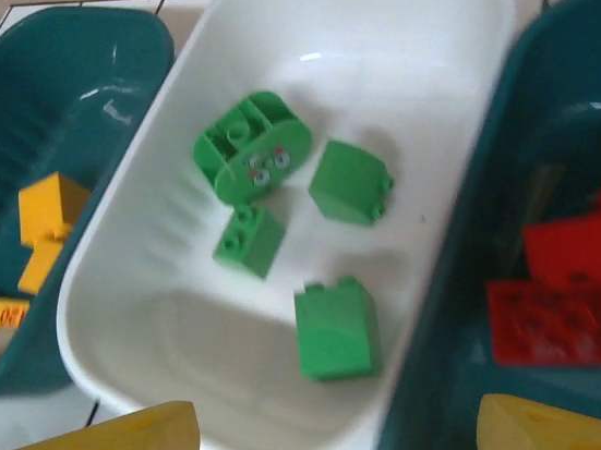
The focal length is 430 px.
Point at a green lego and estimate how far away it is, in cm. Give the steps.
Pixel: (337, 317)
Endpoints: (333, 287), (342, 377)
Span in the image = sqrt((342 - 333)^2 + (377 - 287)^2) = 90 px
Actual span: about 3.9 cm
Distance = focal length * actual span / span in the image = 430 * 3.9 / 90 = 18.6 cm
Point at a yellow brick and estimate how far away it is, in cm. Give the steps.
Pixel: (50, 204)
Endpoints: (27, 245), (63, 177)
Span in the image = sqrt((63 - 27)^2 + (245 - 177)^2) = 77 px
Actual span: about 4.8 cm
Distance = focal length * actual span / span in the image = 430 * 4.8 / 77 = 26.8 cm
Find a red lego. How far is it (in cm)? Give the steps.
Pixel: (567, 326)
Endpoints: (560, 289), (560, 365)
Span in the image = 365 - 289 = 76 px
Actual span: about 3.0 cm
Distance = focal length * actual span / span in the image = 430 * 3.0 / 76 = 17.0 cm
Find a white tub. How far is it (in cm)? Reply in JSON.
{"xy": [389, 75], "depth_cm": 25.9}
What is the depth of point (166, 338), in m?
0.244
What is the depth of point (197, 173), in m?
0.253
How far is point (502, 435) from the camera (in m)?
0.080
